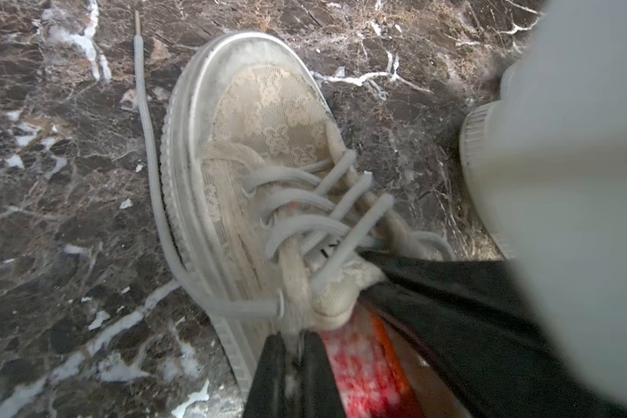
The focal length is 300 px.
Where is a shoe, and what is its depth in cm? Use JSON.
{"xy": [274, 209], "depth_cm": 11.1}
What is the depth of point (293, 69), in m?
0.16
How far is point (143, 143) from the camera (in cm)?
17.0
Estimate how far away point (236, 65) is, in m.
0.15
